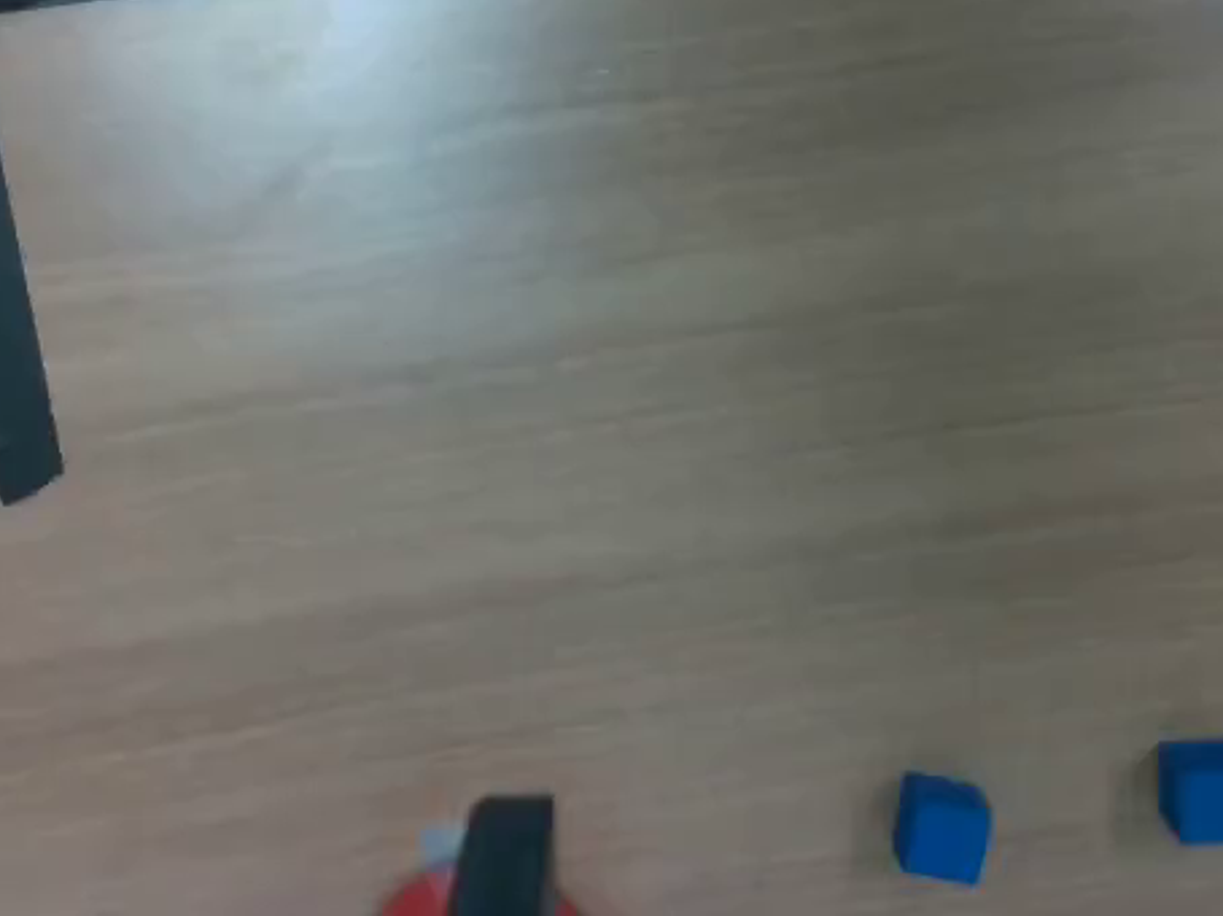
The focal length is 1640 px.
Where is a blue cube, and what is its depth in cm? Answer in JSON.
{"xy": [944, 814], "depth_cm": 54.4}
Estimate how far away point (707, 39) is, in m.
0.54
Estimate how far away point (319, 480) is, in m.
0.55
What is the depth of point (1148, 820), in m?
0.58
